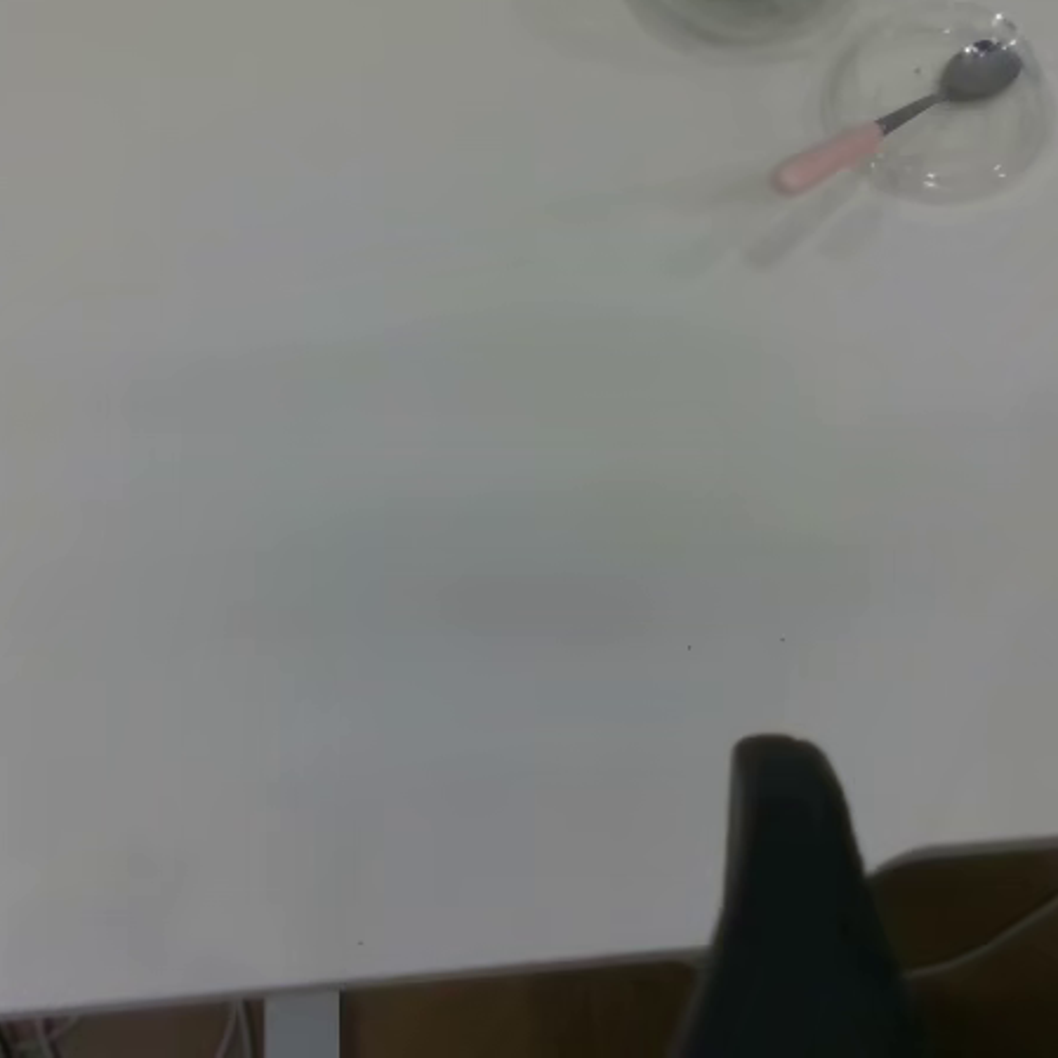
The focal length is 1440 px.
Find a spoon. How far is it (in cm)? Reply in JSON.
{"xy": [983, 69], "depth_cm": 58.5}
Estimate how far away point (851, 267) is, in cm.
55.1
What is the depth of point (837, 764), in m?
0.469
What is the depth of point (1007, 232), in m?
0.555
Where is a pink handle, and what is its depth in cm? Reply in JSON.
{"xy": [856, 144], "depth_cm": 57.0}
